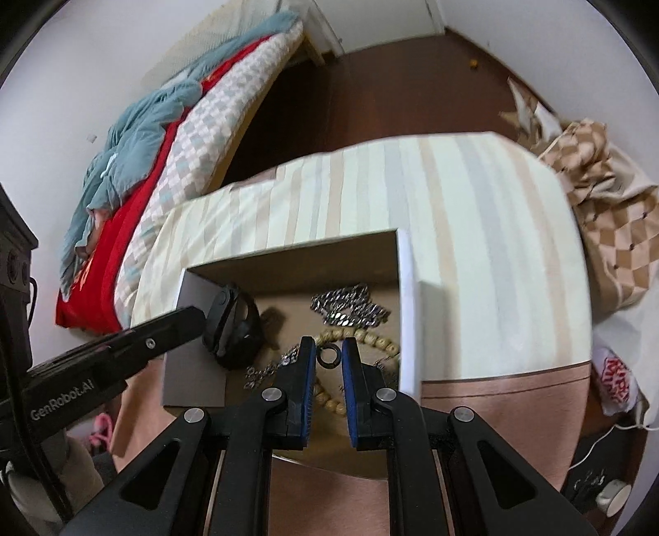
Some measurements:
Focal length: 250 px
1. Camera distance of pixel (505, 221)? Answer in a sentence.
From where the picture was taken, pixel (505, 221) is about 15.6 cm away.
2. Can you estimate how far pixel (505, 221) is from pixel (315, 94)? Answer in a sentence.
The Euclidean distance from pixel (315, 94) to pixel (505, 221) measures 155.1 cm.
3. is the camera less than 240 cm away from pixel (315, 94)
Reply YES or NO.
YES
